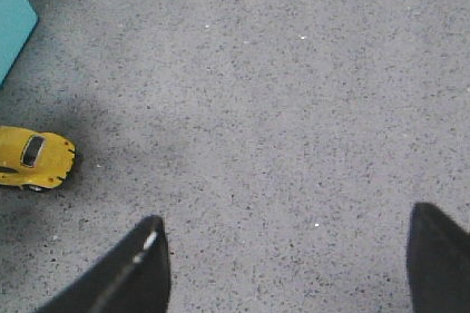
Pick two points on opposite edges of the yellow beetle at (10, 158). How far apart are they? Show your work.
Actual size ~ 4.5 cm
Edges: (8, 184), (13, 127)
Size in pixels = sqrt((13 - 8)**2 + (184 - 127)**2) = 57 px
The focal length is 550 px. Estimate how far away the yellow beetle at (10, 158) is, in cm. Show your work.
Depth = focal length * actual size / size in pixels = 550 * 4.5 / 57 = 43.4 cm
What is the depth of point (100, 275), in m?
0.087
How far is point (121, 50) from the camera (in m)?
0.520
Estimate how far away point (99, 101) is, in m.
0.490
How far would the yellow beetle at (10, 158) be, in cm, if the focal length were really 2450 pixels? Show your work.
Depth = focal length * actual size / size in pixels = 2450 * 4.5 / 57 = 193.4 cm
